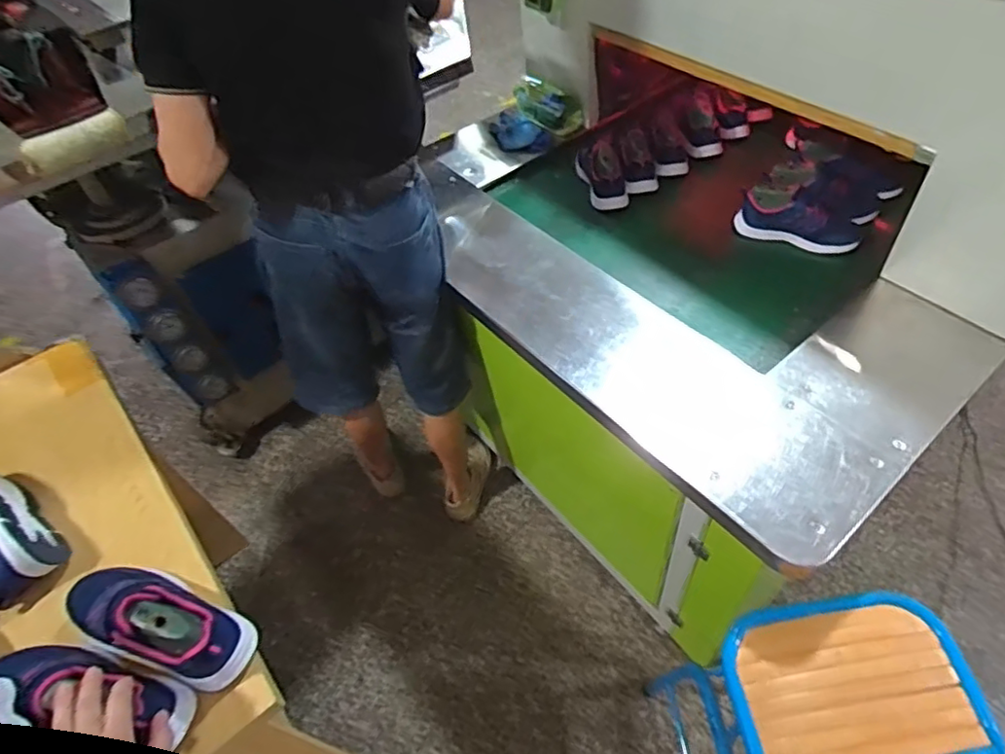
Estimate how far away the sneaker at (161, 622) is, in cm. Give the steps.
Edges: (73, 584), (251, 662)
Real size parallel to the image plane ≈ 22.0 cm
Size in the image = √((251 − 73)² + (662 − 584)²) = 194 px
Focal length ≈ 600 px
Depth = focal length × real size / size in the image = 600 × 22.0 / 194 = 68.0 cm
